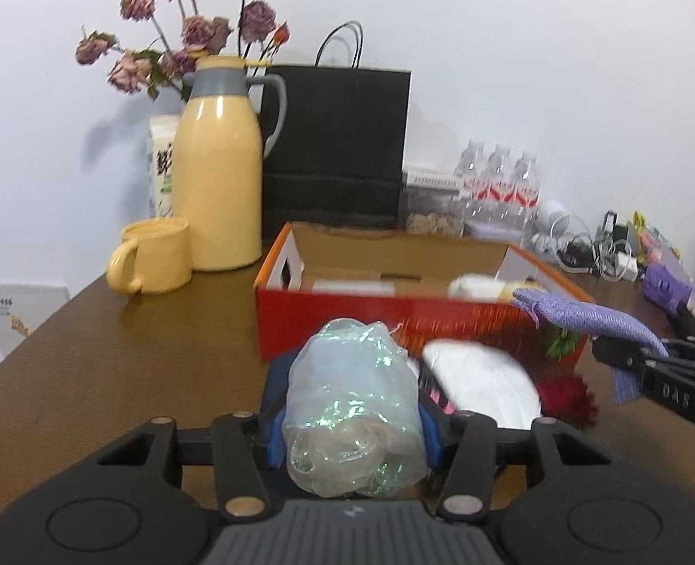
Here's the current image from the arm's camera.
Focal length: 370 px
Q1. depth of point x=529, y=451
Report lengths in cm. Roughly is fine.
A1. 8 cm

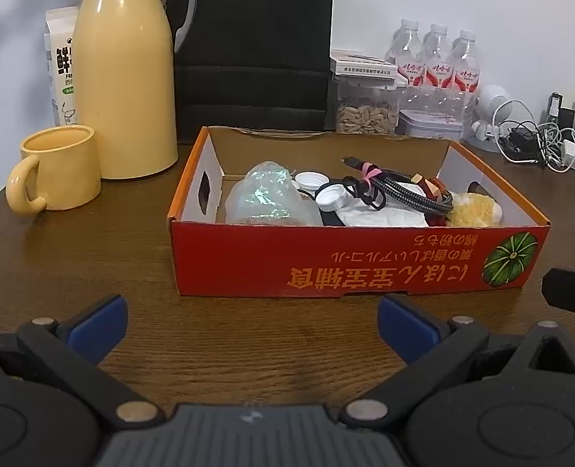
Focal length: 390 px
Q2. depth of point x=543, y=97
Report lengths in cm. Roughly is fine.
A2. 73 cm

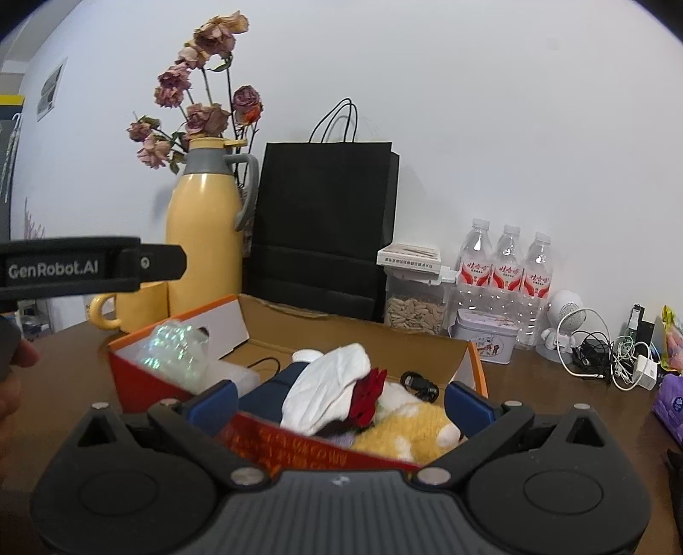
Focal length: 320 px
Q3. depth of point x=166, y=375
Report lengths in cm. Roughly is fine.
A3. 22 cm

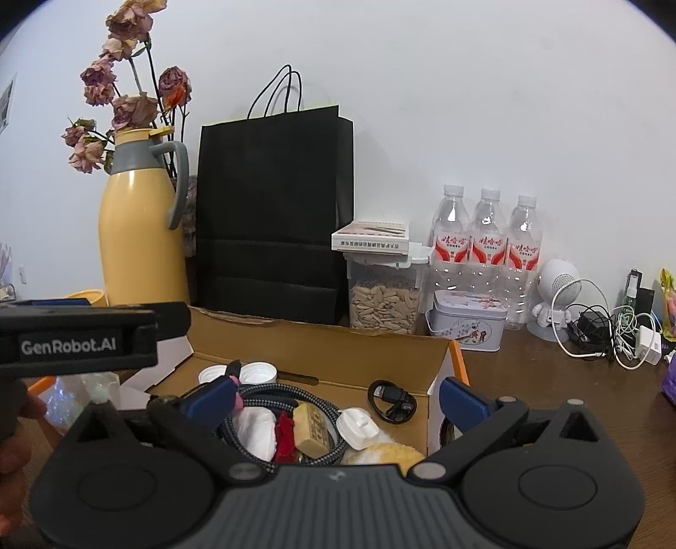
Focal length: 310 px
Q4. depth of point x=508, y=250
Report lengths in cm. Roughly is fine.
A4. 45 cm

